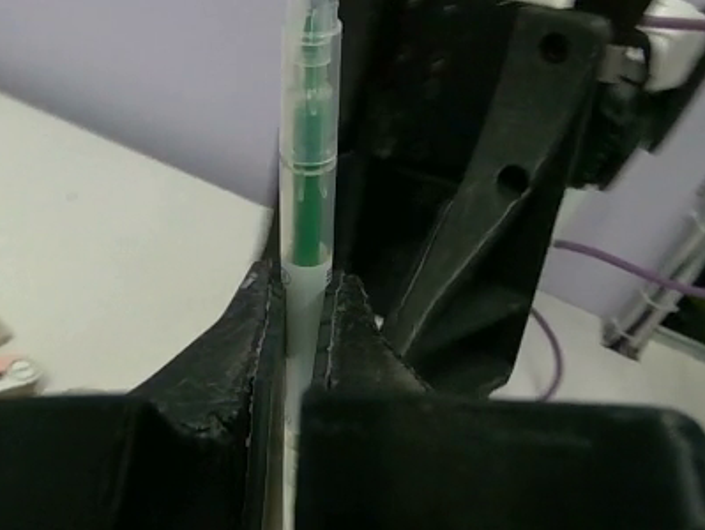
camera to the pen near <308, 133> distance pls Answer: 0.113 meters
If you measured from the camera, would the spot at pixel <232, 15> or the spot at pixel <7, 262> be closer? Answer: the spot at pixel <7, 262>
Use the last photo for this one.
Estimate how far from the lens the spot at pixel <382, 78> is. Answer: 0.186 meters
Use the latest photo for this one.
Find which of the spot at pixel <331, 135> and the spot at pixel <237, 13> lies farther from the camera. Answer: the spot at pixel <237, 13>
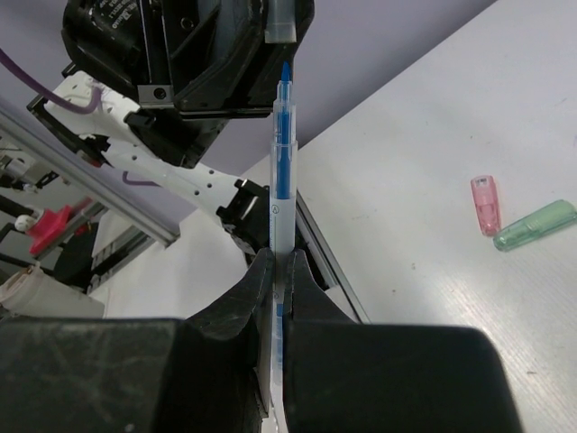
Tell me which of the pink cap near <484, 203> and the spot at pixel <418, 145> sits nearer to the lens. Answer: the pink cap near <484, 203>
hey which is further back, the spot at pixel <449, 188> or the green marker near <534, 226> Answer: the spot at pixel <449, 188>
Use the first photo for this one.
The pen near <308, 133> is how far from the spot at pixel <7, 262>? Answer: 0.594 meters
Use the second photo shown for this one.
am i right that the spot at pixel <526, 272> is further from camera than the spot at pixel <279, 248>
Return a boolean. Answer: true
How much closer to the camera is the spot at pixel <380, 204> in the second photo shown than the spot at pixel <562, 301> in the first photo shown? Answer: 0.337 meters
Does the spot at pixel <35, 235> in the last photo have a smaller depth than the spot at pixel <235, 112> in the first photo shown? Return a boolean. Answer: false
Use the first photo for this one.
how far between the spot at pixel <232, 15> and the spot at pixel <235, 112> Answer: 0.115 meters
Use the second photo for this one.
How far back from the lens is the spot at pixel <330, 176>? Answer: 0.640 meters
